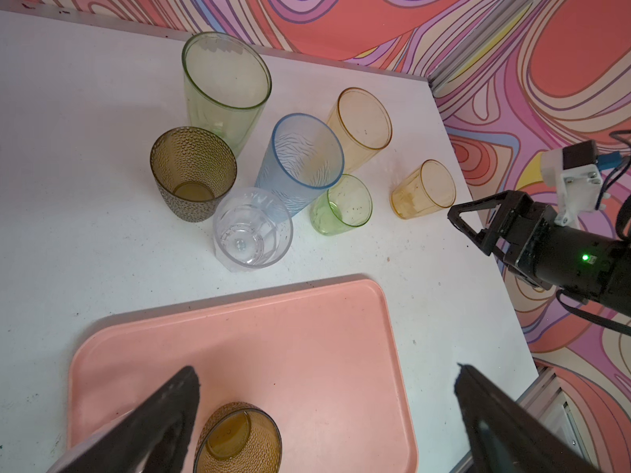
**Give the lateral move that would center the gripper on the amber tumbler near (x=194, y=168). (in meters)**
Left: 0.155 m.

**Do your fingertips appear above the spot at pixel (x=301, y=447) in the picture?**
Yes.

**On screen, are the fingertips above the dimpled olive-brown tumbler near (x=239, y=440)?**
Yes.

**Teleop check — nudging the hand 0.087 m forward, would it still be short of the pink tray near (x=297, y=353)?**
Yes.

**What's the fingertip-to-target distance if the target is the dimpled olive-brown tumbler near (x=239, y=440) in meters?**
0.274 m.

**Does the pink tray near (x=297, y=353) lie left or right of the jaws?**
Left.

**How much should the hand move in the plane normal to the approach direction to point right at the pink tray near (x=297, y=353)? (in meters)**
Left: 0.036 m / down: 0.203 m.

